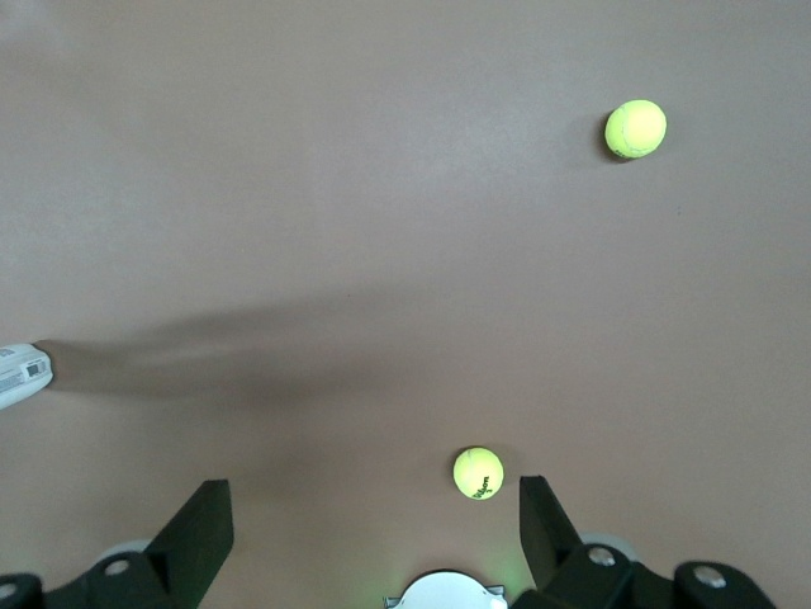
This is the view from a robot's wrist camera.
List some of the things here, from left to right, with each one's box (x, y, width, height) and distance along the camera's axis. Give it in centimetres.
1. white plastic bottle: [0, 344, 53, 66], 62.5 cm
2. yellow tennis ball: [454, 448, 49, 52], 65.5 cm
3. yellow tennis ball: [604, 100, 63, 59], 56.1 cm

